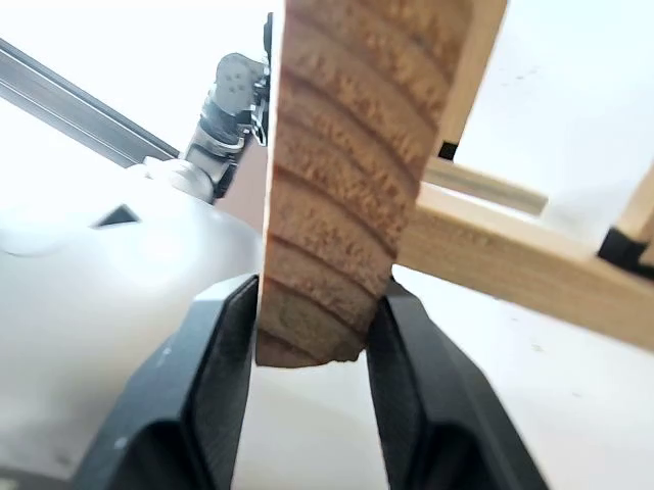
Along the camera's viewing axis, the spot at [409, 336] is 66mm out.
The estimated depth of the spot at [326, 31] from the camera is 62mm.
The camera sees the spot at [318, 335] at a depth of 86mm.
From the viewpoint of this photo, the spot at [557, 113] is 309mm away.
The spot at [265, 271] has a depth from the camera of 77mm.
